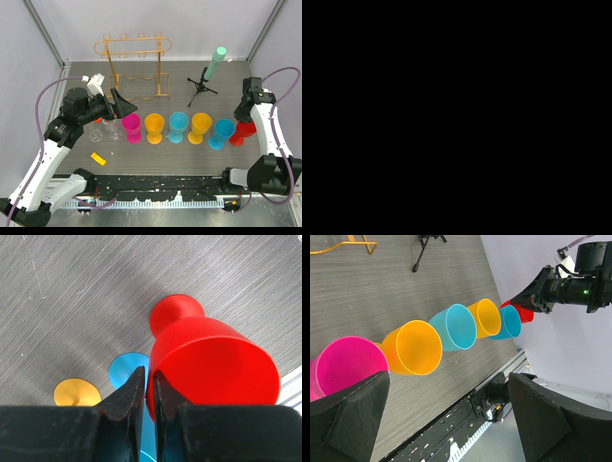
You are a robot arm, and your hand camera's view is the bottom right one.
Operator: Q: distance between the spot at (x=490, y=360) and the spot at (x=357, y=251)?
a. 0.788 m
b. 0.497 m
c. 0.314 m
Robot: b
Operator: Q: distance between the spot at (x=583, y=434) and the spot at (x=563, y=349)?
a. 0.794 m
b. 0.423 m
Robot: a
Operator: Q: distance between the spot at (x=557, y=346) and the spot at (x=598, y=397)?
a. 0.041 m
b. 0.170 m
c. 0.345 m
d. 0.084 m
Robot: c
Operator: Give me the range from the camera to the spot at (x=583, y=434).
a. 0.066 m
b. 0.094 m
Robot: a
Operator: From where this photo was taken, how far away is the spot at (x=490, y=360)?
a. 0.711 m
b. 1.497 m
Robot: a
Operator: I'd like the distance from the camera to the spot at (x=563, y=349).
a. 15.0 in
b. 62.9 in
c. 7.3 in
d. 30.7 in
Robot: d
